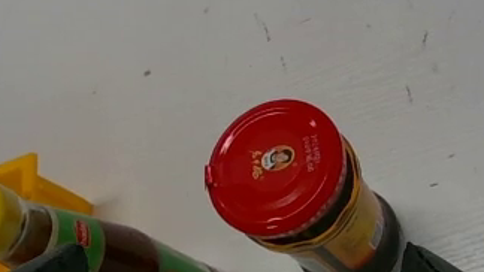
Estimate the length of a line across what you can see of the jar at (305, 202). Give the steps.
Actual size ~ 5.9 cm
Opposite edges: (275, 249), (347, 141)
Size in the image = sqrt((347 - 275)**2 + (249 - 141)**2) = 130 px
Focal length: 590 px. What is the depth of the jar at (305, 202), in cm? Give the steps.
Distance from the camera = focal length * actual size / size in the image = 590 * 5.9 / 130 = 26.8 cm
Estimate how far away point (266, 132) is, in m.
0.268
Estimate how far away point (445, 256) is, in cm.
35.0
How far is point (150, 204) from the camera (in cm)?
45.3
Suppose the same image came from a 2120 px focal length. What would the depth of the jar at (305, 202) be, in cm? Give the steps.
Distance from the camera = focal length * actual size / size in the image = 2120 * 5.9 / 130 = 96.2 cm
